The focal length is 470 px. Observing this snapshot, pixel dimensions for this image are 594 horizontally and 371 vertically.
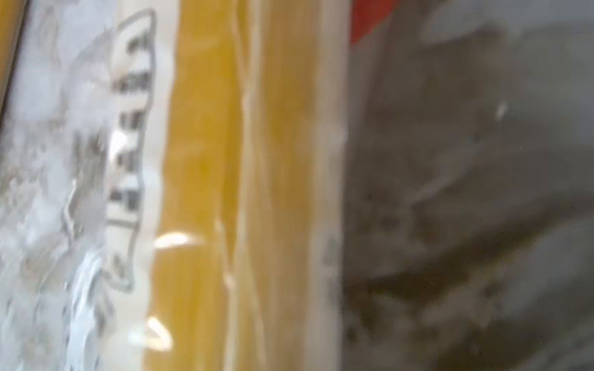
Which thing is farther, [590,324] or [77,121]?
[77,121]

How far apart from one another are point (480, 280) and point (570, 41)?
0.147 feet

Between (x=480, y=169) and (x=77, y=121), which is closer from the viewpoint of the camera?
(x=480, y=169)

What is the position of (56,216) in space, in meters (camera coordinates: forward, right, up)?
(0.142, -0.080, -0.010)

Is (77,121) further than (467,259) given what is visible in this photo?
Yes

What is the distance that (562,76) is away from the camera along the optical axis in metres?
0.096

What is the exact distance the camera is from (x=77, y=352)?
14.1cm

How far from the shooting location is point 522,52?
97 mm

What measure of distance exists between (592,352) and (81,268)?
0.127 m

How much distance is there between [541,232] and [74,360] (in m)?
0.132

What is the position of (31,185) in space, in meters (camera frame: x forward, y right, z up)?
(0.146, -0.091, 0.000)

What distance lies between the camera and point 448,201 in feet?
0.339

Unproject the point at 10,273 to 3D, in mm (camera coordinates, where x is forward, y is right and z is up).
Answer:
(151, -102, -30)

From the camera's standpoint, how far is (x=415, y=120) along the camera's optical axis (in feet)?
0.342

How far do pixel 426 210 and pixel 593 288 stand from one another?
29 millimetres

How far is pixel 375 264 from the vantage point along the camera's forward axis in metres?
0.109

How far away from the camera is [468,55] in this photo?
3.95 inches

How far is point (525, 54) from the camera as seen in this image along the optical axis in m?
0.097

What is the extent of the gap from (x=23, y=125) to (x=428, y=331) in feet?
0.445

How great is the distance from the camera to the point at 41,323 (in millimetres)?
147
